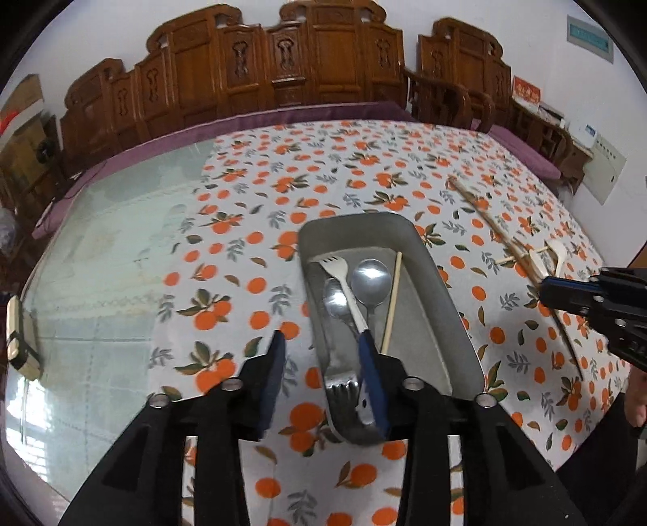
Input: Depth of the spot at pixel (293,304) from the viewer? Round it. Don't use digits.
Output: twenty-five centimetres
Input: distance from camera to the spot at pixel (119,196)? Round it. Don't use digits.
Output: forty-two centimetres
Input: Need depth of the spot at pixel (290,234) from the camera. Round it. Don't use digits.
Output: thirty-one centimetres
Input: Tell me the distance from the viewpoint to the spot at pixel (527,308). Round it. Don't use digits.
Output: twenty-four centimetres
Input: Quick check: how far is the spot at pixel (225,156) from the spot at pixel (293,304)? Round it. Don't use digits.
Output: thirty-nine centimetres
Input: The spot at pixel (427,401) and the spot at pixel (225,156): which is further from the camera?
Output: the spot at pixel (225,156)
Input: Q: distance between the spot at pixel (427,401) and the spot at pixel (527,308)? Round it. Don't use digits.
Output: twenty-nine centimetres
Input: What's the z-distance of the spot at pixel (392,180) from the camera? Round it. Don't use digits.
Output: thirty-nine centimetres
